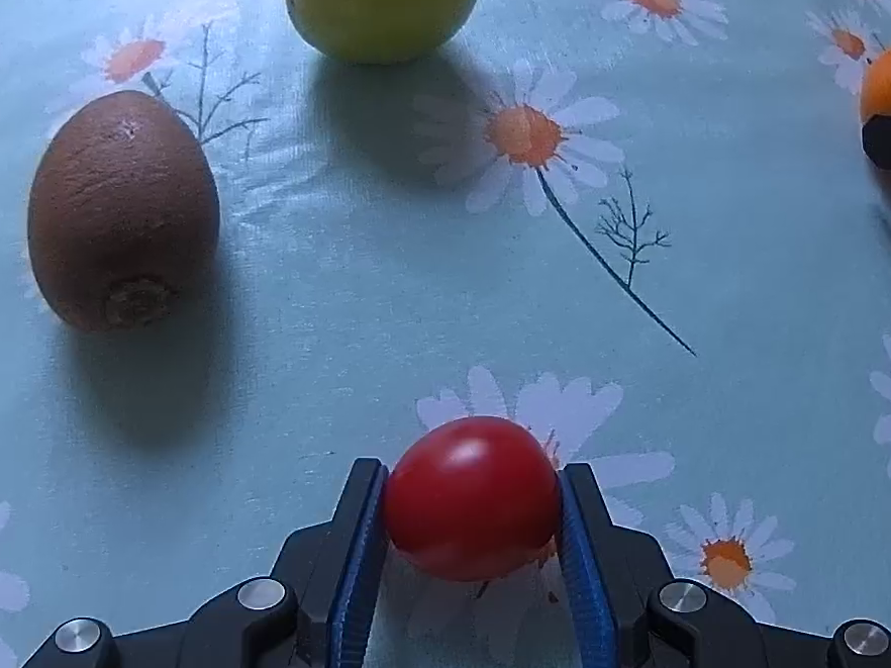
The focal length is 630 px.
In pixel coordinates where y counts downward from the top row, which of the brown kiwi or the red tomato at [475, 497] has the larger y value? The red tomato.
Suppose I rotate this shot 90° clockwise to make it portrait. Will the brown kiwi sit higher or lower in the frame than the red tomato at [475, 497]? Higher.
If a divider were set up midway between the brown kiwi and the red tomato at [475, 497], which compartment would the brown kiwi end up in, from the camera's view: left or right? Left.
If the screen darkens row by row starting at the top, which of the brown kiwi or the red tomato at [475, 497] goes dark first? The brown kiwi.
